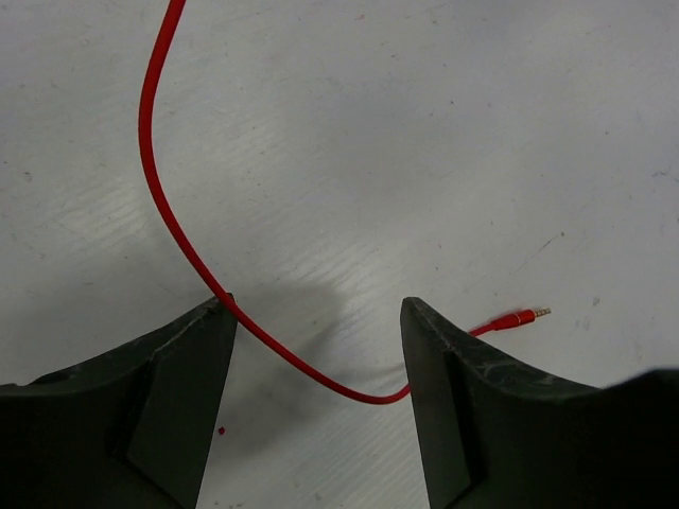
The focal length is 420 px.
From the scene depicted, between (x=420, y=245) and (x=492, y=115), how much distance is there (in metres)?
0.081

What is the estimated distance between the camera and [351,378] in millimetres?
176

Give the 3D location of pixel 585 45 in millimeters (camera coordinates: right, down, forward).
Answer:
(148, -125, 240)

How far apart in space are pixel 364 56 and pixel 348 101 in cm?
2.2

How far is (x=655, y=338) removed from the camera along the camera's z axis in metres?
0.267

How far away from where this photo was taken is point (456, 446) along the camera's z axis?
0.275ft

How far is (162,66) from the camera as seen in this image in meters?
0.146

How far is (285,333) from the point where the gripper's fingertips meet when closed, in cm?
2.3

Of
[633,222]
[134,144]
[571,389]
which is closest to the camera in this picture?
[571,389]

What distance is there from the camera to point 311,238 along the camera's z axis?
0.169 m

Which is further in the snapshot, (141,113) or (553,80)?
(553,80)

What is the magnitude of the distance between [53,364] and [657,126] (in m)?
0.353

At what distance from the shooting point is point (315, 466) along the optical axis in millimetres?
169

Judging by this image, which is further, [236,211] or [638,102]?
[638,102]

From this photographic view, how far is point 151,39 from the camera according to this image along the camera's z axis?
0.474ft

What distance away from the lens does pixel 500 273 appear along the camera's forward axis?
21.1 cm

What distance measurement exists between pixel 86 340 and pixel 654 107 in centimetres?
34.3

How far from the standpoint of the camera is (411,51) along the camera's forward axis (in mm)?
190

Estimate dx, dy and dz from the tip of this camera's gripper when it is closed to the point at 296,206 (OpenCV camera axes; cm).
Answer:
(-0.9, -3.8, 1.7)

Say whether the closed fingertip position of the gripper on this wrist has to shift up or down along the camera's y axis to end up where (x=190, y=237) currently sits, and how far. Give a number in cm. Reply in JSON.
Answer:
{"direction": "up", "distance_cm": 2.5}

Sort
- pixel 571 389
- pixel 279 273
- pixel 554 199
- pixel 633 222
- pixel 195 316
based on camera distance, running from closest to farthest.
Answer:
pixel 571 389
pixel 195 316
pixel 279 273
pixel 554 199
pixel 633 222

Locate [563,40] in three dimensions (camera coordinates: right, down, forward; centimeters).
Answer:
(13.1, -12.3, 23.3)

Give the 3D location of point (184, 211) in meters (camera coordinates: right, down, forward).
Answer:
(-0.053, -0.017, 0.149)

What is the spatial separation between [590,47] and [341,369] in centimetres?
23.6

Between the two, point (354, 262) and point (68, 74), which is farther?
point (354, 262)

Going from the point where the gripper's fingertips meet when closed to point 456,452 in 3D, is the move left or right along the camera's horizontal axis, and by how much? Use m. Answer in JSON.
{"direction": "right", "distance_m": 0.031}

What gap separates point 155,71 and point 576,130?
22.2cm
